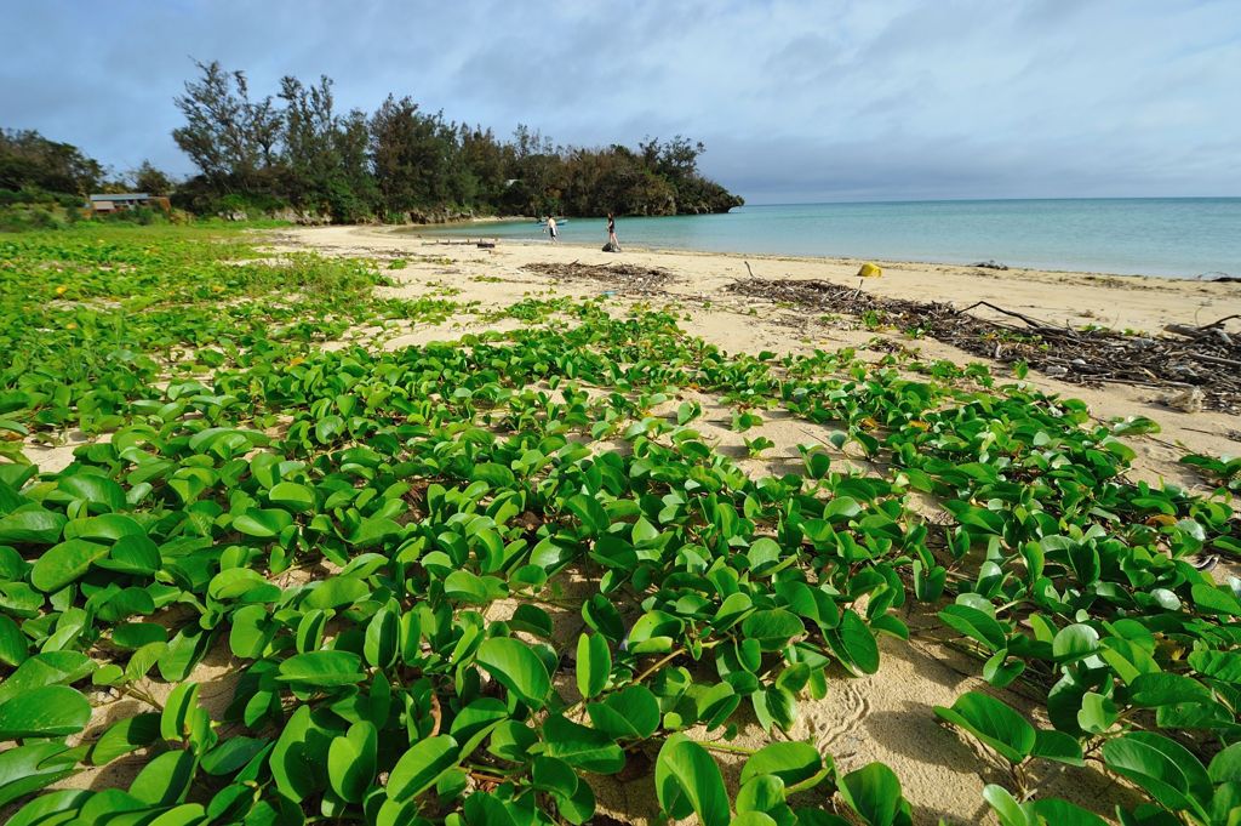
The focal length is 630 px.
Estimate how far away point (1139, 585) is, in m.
0.518
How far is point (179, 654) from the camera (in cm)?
46.0
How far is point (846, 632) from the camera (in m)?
0.472
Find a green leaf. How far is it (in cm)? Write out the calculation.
Position in the image: (1161, 770)
Opposite edges: (1108, 740), (1208, 801)
Span in the image = √((1208 − 1108)² + (801 − 740)²) = 117 px
Actual span ≈ 7.5 cm
Depth = focal length × actual span ÷ span in the image = 630 × 7.5 ÷ 117 = 40.4 cm
